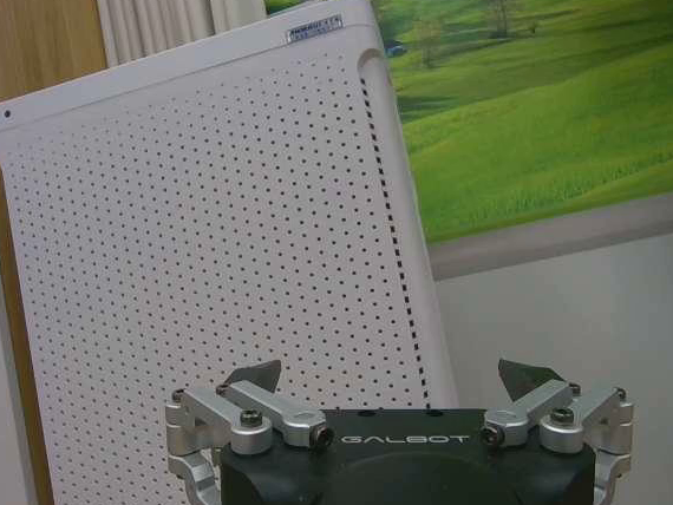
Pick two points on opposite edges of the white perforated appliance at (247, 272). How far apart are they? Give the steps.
True size: about 54.1 cm
Edge pixels: (26, 318), (422, 236)
Size in the image = sqrt((422 - 26)^2 + (318 - 236)^2) = 404 px
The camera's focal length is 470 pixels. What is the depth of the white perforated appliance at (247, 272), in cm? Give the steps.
Depth = focal length * true size / size in the image = 470 * 54.1 / 404 = 62.9 cm
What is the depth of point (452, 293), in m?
1.039
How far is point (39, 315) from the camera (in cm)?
62.1
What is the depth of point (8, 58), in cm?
76.9
